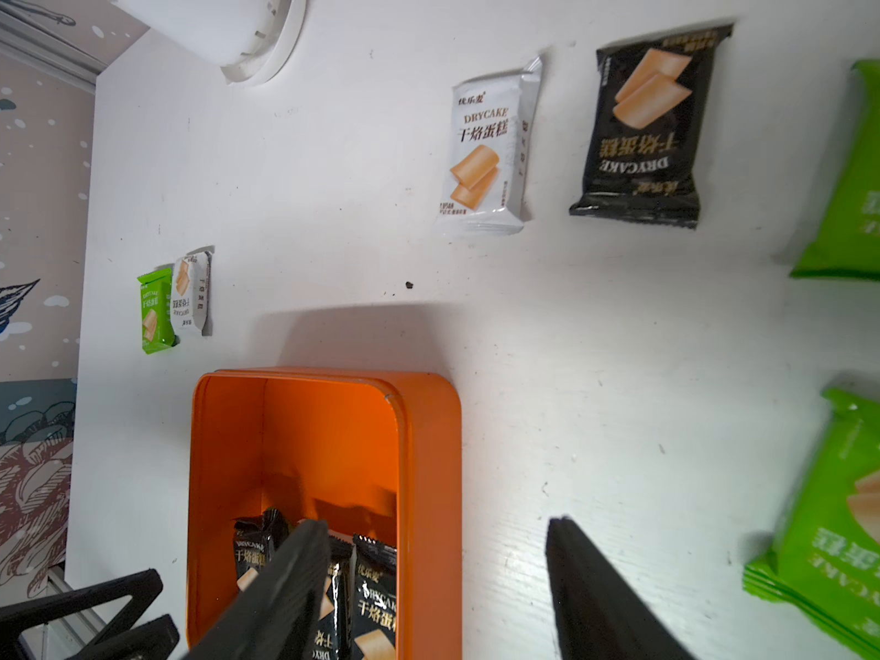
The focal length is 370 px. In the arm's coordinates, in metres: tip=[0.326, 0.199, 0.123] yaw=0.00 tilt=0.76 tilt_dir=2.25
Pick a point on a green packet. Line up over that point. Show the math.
Green packet: at (863, 557)
Where the gripper would land: (547, 452)
Offset right in the image ≈ 0.107 m
Offset up in the image ≈ -0.018 m
Image right, in the arm's axes = (cos(yaw), sin(yaw)) = (cos(0.00), sin(0.00)) = (1.000, 0.000)
Image up, in the arm's axes = (-sin(yaw), cos(yaw)) = (0.000, 1.000)
Move = offset right · image right + offset up · image up = 0.107 · (1.000, 0.000) + (-0.018) · (0.000, 1.000) = (0.107, -0.018) m
Target = tip + move = (0.326, 0.199) + (0.107, -0.018) = (0.433, 0.181) m
Length of the move = √(0.107² + (-0.018)²) = 0.109 m
Lined up already (within 0.02 m)? 0.109 ≥ 0.02, so no
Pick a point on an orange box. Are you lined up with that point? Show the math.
Orange box: at (331, 445)
Where the gripper would land: (547, 452)
Offset right in the image ≈ -0.154 m
Offset up in the image ≈ -0.012 m
Image right, in the arm's axes = (cos(yaw), sin(yaw)) = (cos(0.00), sin(0.00)) = (1.000, 0.000)
Image up, in the arm's axes = (-sin(yaw), cos(yaw)) = (0.000, 1.000)
Move = offset right · image right + offset up · image up = -0.154 · (1.000, 0.000) + (-0.012) · (0.000, 1.000) = (-0.154, -0.012) m
Target = tip + move = (0.326, 0.199) + (-0.154, -0.012) = (0.172, 0.187) m
Length of the move = √((-0.154)² + (-0.012)²) = 0.154 m
Lined up (within 0.02 m)? 0.154 ≥ 0.02, so no
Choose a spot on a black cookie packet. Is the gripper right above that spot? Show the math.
Black cookie packet: at (262, 532)
Where the gripper would land: (547, 452)
Offset right in the image ≈ -0.186 m
Offset up in the image ≈ -0.065 m
Image right, in the arm's axes = (cos(yaw), sin(yaw)) = (cos(0.00), sin(0.00)) = (1.000, 0.000)
Image up, in the arm's axes = (-sin(yaw), cos(yaw)) = (0.000, 1.000)
Move = offset right · image right + offset up · image up = -0.186 · (1.000, 0.000) + (-0.065) · (0.000, 1.000) = (-0.186, -0.065) m
Target = tip + move = (0.326, 0.199) + (-0.186, -0.065) = (0.140, 0.134) m
Length of the move = √((-0.186)² + (-0.065)²) = 0.197 m
Lined up (within 0.02 m)? 0.197 ≥ 0.02, so no
